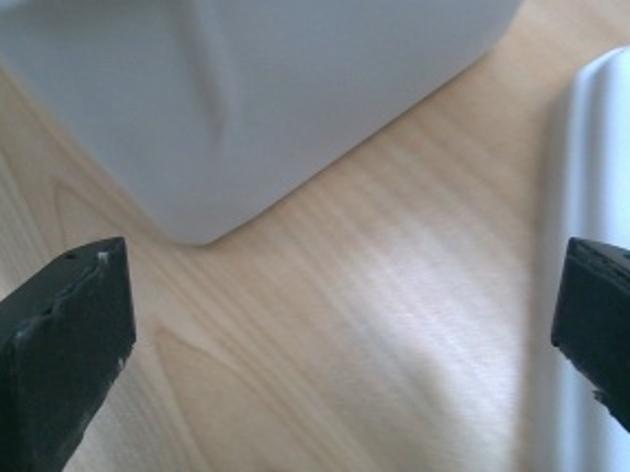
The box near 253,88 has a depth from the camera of 11 centimeters.
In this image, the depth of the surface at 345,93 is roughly 14 centimeters.
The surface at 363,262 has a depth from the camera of 17 centimeters.
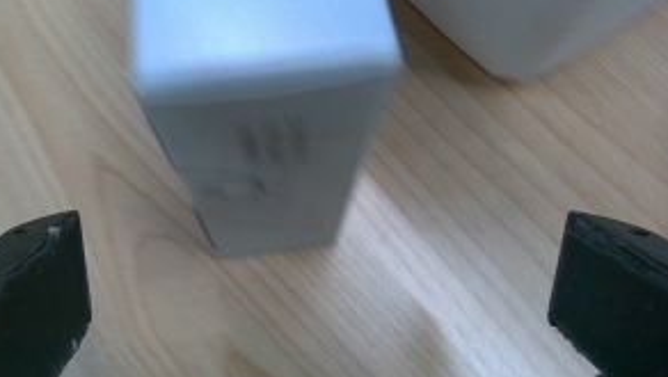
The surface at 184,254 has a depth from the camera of 14 centimeters.
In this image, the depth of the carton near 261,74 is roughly 7 centimeters.
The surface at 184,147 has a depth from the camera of 8 centimeters.
